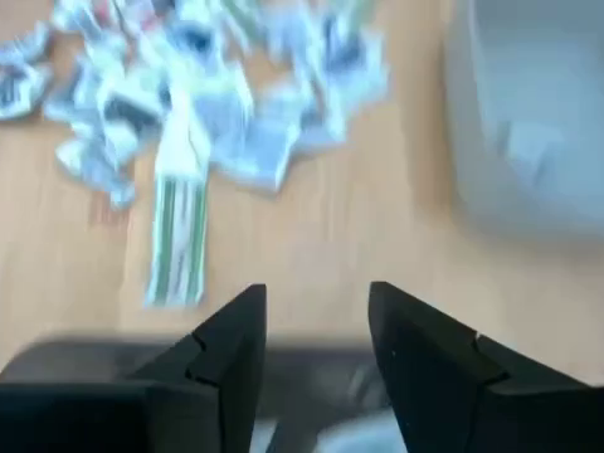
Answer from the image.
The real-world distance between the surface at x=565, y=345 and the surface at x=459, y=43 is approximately 20.4cm.
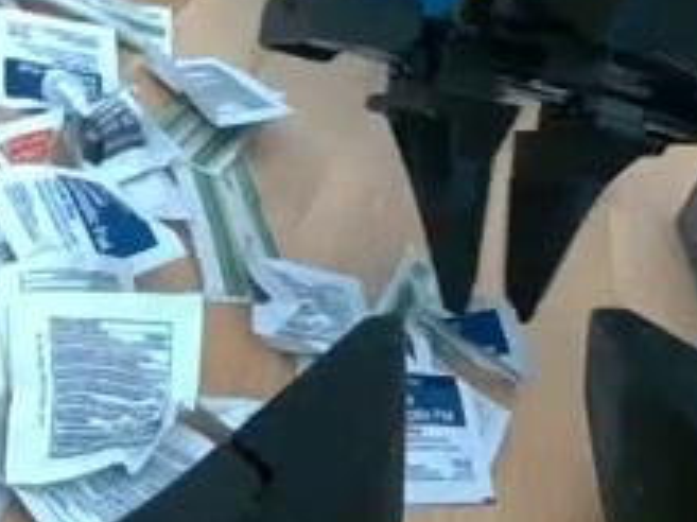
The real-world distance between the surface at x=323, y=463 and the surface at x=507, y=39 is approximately 27.3cm.
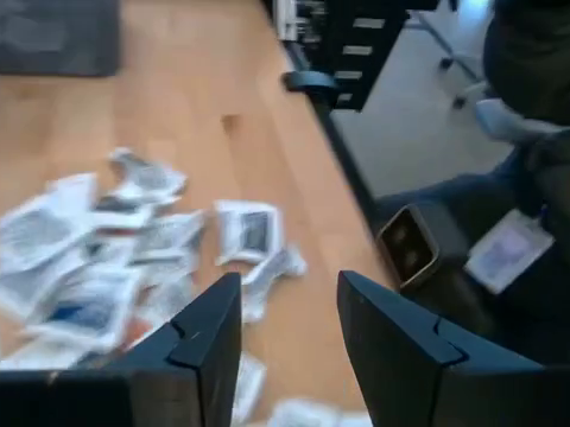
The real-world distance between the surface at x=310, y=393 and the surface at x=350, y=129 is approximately 163.0cm.
